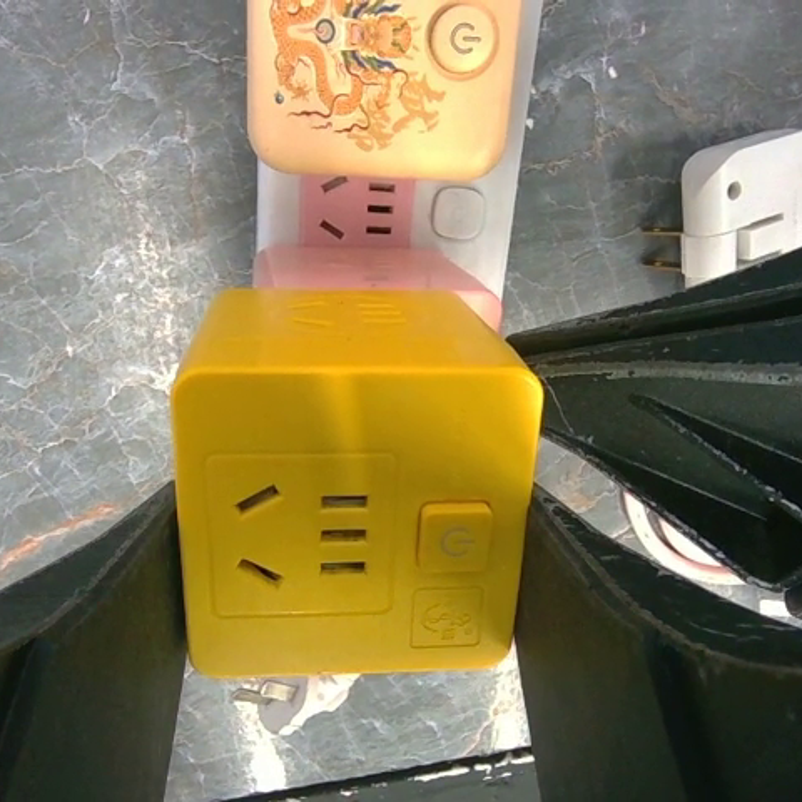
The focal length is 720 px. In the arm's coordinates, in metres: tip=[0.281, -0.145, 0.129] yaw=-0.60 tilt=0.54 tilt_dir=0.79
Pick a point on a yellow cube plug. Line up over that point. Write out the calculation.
Yellow cube plug: at (358, 400)
Going straight down, the gripper lands at: (352, 493)
Gap right in the picture ≈ -0.001 m
Gap up in the picture ≈ 0.030 m
Picture right, in the arm's axes = (cos(yaw), sin(yaw)) = (cos(-0.60), sin(-0.60)) = (0.825, -0.565)
Picture up, in the arm's axes = (-sin(yaw), cos(yaw)) = (0.565, 0.825)
Move = gap right × picture right + gap up × picture up = -0.001 × (0.825, -0.565) + 0.030 × (0.565, 0.825) = (0.016, 0.025) m
New position = tip + move = (0.281, -0.145) + (0.016, 0.025) = (0.297, -0.120) m
Distance to move = √(0.016² + 0.025²) = 0.030 m
Lined up already (within 0.02 m)? 0.030 ≥ 0.02, so no
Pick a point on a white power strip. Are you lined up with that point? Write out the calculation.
White power strip: at (461, 224)
Going straight down, the gripper lands at: (352, 493)
Gap right in the picture ≈ 0.042 m
Gap up in the picture ≈ 0.043 m
Picture right, in the arm's axes = (cos(yaw), sin(yaw)) = (cos(-0.60), sin(-0.60)) = (0.825, -0.565)
Picture up, in the arm's axes = (-sin(yaw), cos(yaw)) = (0.565, 0.825)
Move = gap right × picture right + gap up × picture up = 0.042 × (0.825, -0.565) + 0.043 × (0.565, 0.825) = (0.059, 0.012) m
New position = tip + move = (0.281, -0.145) + (0.059, 0.012) = (0.340, -0.133) m
Distance to move = √(0.059² + 0.012²) = 0.060 m
Lined up (within 0.02 m)? 0.060 ≥ 0.02, so no
